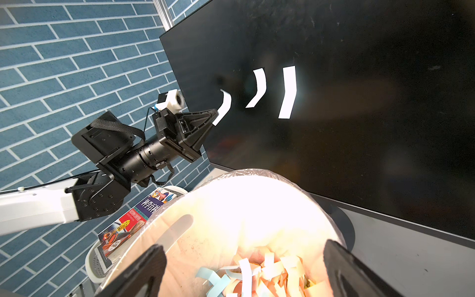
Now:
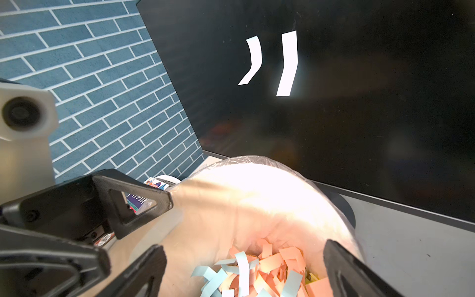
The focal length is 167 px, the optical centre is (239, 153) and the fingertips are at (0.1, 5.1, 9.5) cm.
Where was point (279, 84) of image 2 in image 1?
[281, 108]
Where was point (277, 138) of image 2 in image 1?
[279, 154]
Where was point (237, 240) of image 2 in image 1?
[241, 248]
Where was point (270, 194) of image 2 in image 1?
[271, 204]
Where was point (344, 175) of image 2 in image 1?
[340, 189]
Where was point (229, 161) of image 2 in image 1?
[236, 173]
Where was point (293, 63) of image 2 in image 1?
[292, 91]
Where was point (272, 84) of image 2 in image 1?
[274, 107]
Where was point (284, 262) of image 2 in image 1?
[285, 270]
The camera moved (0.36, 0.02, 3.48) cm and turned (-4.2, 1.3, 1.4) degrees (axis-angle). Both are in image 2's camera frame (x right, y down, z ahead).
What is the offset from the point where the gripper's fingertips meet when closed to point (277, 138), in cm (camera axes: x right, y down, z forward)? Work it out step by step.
Same point in image 1: (279, 154)
Lens distortion: small
With the camera's turn undone = (279, 154) rotated by (4.2, -1.3, -1.4) degrees = (275, 141)
Disparity in y = 141 - 138 = 3 px, too small to triangulate
Depth by eye ~ 32.1 cm
Right of the camera ~ 7.3 cm
Down from the camera ~ -2.7 cm
From the fingertips = (right, down, depth) - fingertips = (7.3, -2.7, 32.1) - (0.1, 5.1, 9.5) = (7.2, -7.8, 22.6) cm
Between the fingers? no
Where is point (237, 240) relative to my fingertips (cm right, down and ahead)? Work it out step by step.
Same point in image 1: (241, 248)
Lens distortion: small
With the camera's turn undone = (241, 248) rotated by (4.2, -1.3, -1.4) degrees = (239, 232)
Disparity in y = 232 - 240 = -8 px, too small to triangulate
Depth by eye ~ 32.1 cm
Right of the camera ~ -0.3 cm
Down from the camera ~ 15.6 cm
From the fingertips = (right, down, depth) - fingertips = (-0.3, 15.6, 32.1) - (0.1, 5.1, 9.5) = (-0.4, 10.5, 22.6) cm
Between the fingers? no
